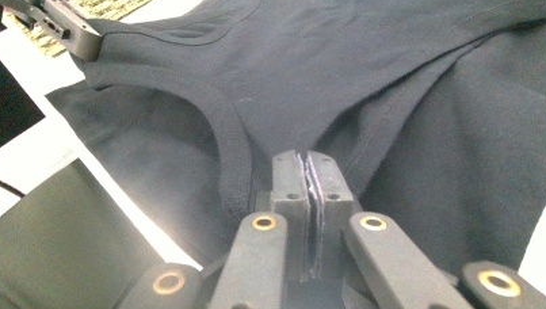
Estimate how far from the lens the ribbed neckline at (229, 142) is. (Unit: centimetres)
Around 18.4cm
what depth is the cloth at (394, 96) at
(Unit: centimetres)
Around 18.4cm
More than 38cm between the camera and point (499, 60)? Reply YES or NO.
NO
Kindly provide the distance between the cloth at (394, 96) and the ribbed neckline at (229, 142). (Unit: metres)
Around 0.108m
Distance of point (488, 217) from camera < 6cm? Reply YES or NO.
NO
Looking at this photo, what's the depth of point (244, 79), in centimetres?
Around 22.3cm
